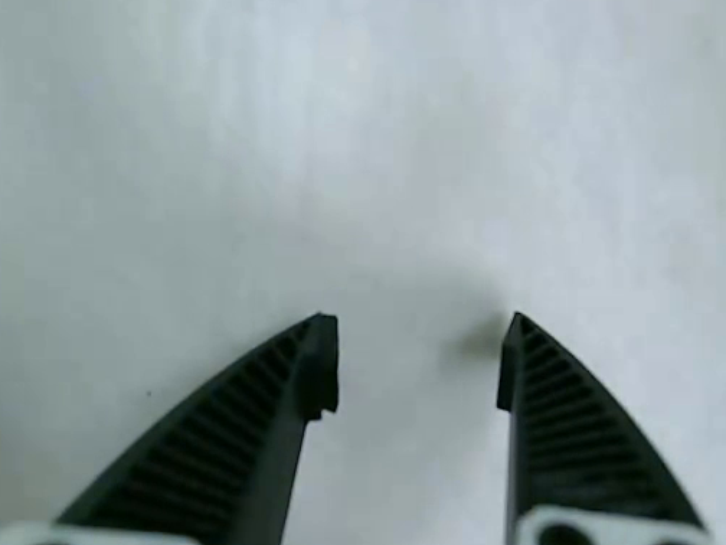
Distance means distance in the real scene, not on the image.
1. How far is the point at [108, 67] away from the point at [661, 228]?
0.12 m
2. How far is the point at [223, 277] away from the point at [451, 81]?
0.06 m
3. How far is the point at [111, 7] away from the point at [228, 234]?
0.05 m
